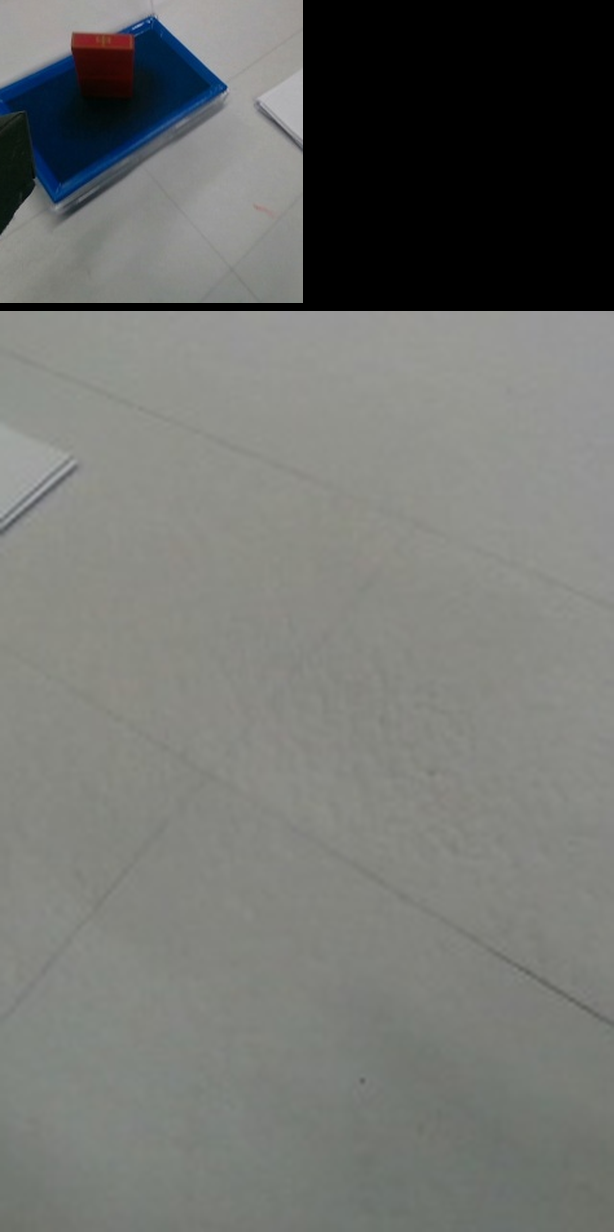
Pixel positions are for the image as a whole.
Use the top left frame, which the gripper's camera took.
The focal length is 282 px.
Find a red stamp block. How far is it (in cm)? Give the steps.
Location: (101, 64)
Edges: (75, 65), (134, 65)
Apparent span = 134 - 75 = 59 px
Real span ≈ 3.2 cm
Depth = focal length × real span / apparent span = 282 × 3.2 / 59 = 15.3 cm
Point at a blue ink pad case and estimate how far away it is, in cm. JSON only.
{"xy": [105, 129], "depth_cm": 17.0}
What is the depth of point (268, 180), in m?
0.180
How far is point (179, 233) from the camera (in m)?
0.161
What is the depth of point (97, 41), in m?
0.144
